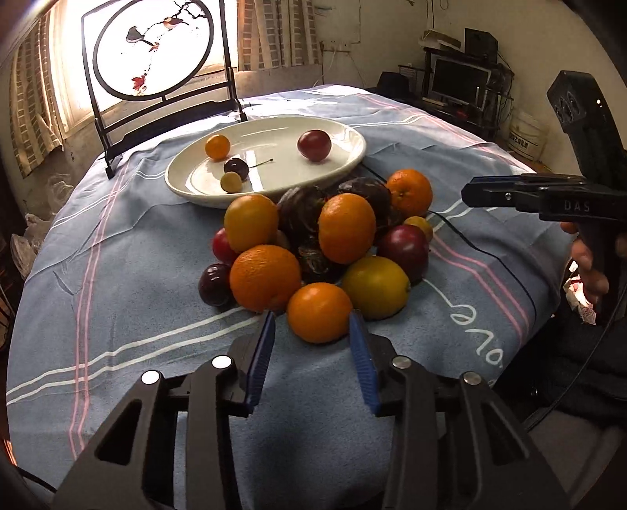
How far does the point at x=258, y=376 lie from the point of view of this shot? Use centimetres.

About 7.9 cm.

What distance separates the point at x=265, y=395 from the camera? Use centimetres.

About 10.0 cm.

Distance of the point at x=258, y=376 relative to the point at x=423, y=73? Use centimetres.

About 189.2 cm.

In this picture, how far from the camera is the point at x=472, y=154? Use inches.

About 12.6 in.

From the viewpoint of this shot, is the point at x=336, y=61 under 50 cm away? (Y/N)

N.

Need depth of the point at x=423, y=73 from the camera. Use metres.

About 1.175 m.

